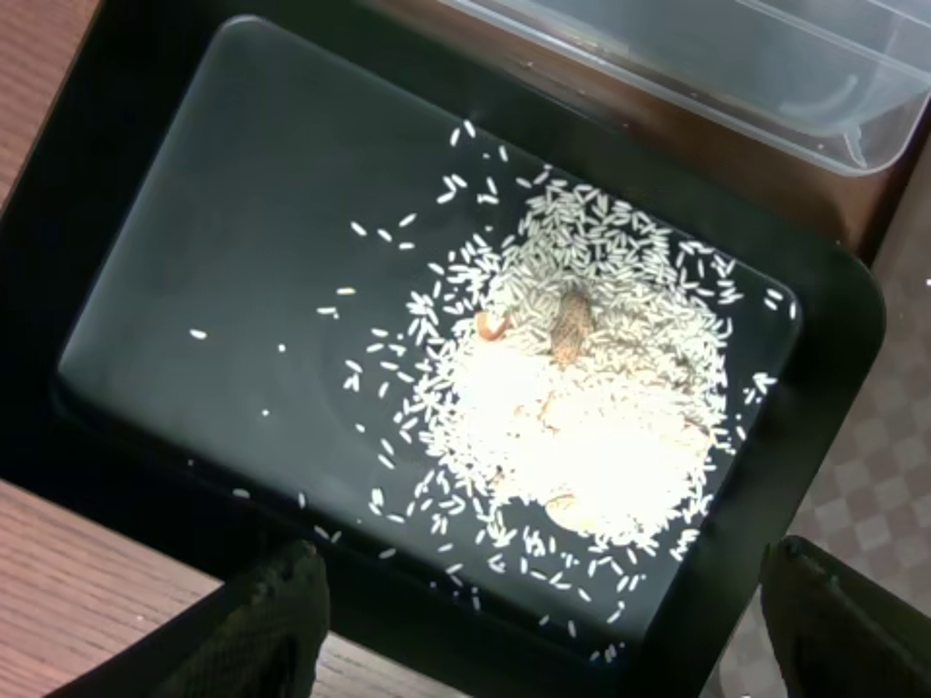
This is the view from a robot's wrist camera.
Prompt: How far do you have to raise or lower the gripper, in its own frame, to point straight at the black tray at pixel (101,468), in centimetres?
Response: It's 6.8 centimetres down in the gripper's frame.

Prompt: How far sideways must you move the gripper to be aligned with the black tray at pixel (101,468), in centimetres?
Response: Should be 16.0 centimetres left.

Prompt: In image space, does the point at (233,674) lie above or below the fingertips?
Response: In the camera image, the point at (233,674) is below the fingertips.

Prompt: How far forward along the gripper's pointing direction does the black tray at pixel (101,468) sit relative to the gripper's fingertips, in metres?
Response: That'd be 0.116 metres.

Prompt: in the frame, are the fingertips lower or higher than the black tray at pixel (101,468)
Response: In the frame, the fingertips appear lower than the black tray at pixel (101,468).

